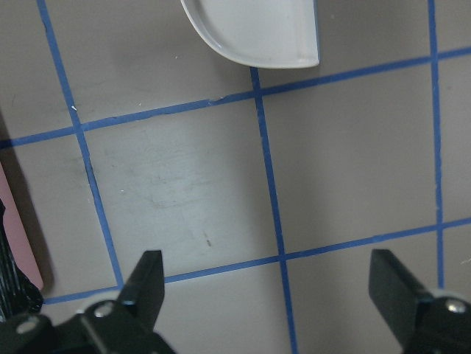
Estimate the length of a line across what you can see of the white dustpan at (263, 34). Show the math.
Physical size ≈ 14.8 cm
Opposite edges: (199, 34), (316, 34)
Apparent size = 316 − 199 = 117 px
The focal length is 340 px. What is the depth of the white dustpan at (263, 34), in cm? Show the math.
Distance = focal length × physical size / apparent size = 340 × 14.8 / 117 = 43.0 cm
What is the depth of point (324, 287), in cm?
52.2
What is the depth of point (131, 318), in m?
0.092
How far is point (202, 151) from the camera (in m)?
0.464
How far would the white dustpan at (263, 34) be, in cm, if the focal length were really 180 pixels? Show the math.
Distance = focal length × physical size / apparent size = 180 × 14.8 / 117 = 22.8 cm
